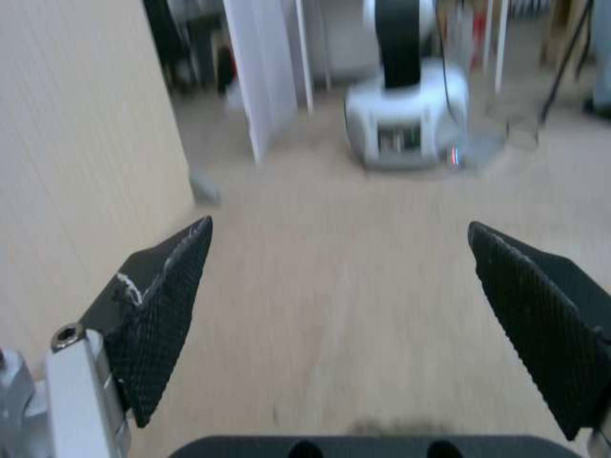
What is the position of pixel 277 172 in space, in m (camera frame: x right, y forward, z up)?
(-0.153, 1.610, 0.232)

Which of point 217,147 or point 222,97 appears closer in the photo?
point 217,147

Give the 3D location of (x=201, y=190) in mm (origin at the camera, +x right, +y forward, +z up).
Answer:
(-500, 1473, 149)

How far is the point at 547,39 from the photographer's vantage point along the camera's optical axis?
6.777 ft

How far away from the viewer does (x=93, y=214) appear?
1.037 m

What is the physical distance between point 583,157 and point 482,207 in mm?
479

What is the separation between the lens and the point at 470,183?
1178mm

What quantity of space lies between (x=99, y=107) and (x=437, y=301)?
1157 millimetres

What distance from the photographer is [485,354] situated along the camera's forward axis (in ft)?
2.162

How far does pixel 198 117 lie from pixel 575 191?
2.779 meters

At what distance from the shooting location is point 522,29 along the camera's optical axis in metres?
3.041

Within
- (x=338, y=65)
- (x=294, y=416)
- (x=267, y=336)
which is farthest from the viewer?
(x=338, y=65)

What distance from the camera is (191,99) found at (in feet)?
12.435

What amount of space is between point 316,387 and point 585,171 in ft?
3.664

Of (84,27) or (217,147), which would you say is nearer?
(84,27)

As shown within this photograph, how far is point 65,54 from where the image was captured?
934mm

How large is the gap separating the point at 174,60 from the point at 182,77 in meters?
0.186

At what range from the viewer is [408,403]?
0.614 m

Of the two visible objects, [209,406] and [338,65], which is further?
[338,65]

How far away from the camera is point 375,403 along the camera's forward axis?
62.8cm

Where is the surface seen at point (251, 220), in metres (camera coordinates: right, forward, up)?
(-0.229, 1.294, 0.037)

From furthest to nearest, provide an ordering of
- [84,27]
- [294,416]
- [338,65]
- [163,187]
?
[338,65] > [163,187] > [84,27] > [294,416]

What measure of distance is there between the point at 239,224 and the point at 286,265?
35.3cm
